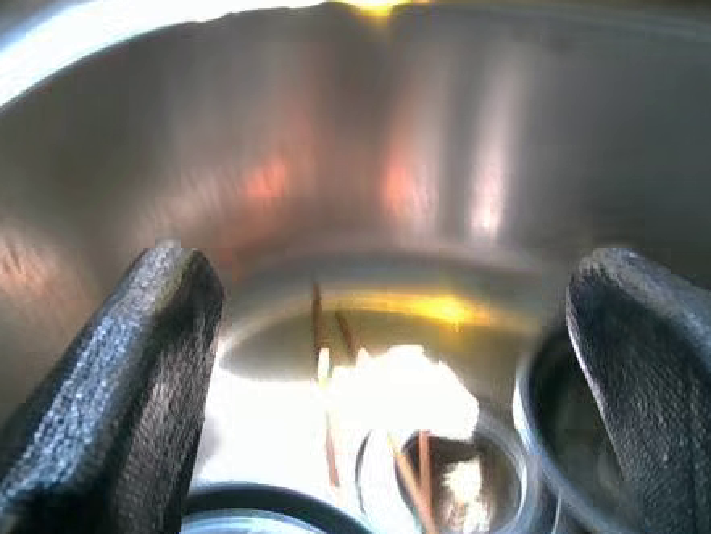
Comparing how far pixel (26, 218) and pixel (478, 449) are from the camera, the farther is pixel (478, 449).
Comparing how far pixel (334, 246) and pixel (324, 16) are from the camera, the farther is pixel (334, 246).
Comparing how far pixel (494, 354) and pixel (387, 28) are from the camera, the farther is pixel (494, 354).
